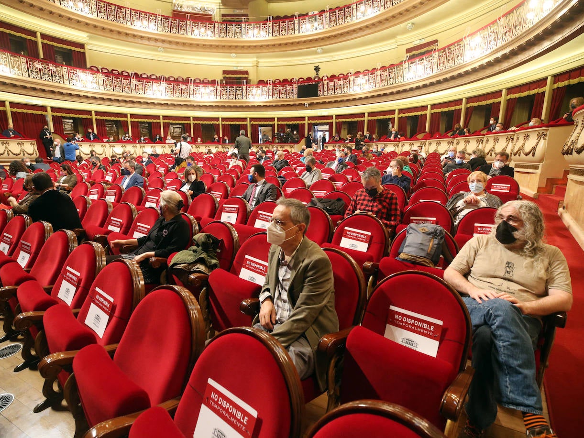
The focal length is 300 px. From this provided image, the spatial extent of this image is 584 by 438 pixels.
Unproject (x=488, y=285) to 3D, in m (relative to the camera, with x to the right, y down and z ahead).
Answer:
(1.06, 0.36, 1.67)

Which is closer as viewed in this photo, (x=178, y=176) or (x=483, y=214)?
(x=483, y=214)

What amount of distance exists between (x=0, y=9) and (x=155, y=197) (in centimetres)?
1504

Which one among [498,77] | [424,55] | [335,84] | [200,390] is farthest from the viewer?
[335,84]

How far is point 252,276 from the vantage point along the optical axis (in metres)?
2.06

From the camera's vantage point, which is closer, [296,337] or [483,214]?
[296,337]

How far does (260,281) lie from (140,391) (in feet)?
3.36

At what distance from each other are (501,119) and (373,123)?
6410 mm

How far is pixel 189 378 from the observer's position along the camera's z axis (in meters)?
1.11

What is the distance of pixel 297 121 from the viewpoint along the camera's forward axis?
17.7 m

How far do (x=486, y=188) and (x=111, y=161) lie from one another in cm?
1163

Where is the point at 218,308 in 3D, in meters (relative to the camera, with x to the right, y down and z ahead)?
(-0.49, 0.60, 2.02)

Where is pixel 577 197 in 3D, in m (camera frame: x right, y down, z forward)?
(3.50, -0.26, 3.81)

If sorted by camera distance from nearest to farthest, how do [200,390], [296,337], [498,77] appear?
1. [200,390]
2. [296,337]
3. [498,77]

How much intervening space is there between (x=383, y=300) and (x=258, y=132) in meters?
18.5

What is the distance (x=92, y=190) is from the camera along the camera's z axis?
17.7 ft

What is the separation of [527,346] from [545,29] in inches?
346

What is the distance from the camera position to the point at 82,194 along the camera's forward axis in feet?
18.0

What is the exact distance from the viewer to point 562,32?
268 inches

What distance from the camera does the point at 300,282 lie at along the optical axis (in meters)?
1.52

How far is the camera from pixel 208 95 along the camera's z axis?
17.1 metres

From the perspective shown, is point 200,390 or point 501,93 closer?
point 200,390

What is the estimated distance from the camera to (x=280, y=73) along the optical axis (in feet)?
62.3
